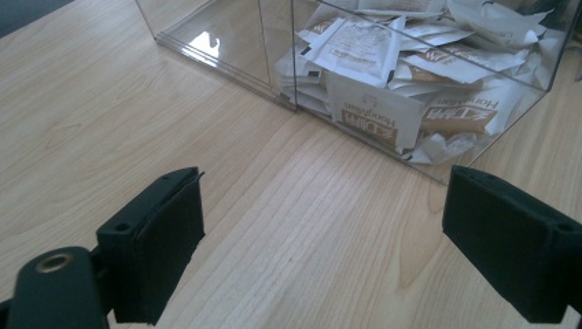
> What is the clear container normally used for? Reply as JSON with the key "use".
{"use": "holding and displaying small items"}
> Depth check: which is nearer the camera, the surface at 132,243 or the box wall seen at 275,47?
The surface at 132,243.
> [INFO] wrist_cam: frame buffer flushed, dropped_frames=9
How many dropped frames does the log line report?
9 frames
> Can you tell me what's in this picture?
Two dark gripper fingers are over a light wood-grain surface, with a clear plastic container holding white and brown paper packets behind them.
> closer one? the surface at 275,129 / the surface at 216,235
The surface at 216,235.
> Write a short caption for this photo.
Gripper facing a clear box of packets
